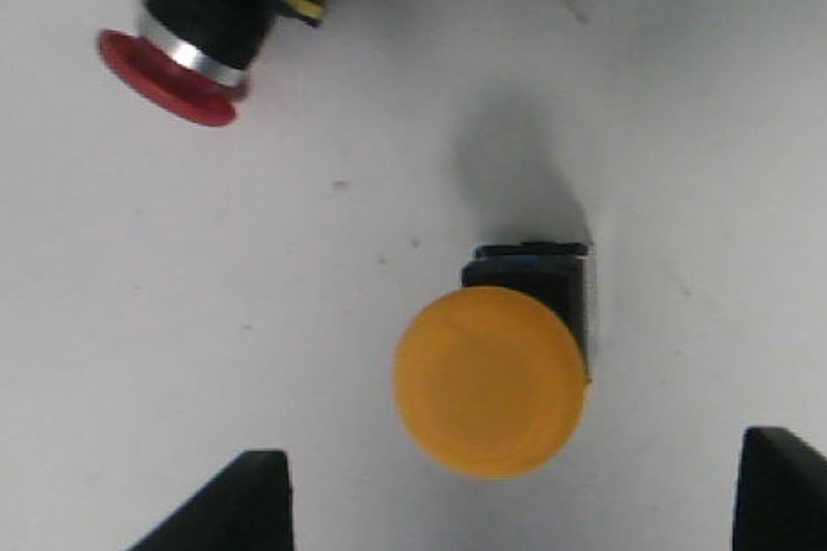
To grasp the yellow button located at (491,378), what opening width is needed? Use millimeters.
37 millimeters.
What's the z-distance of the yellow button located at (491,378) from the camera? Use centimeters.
16.5 centimeters.
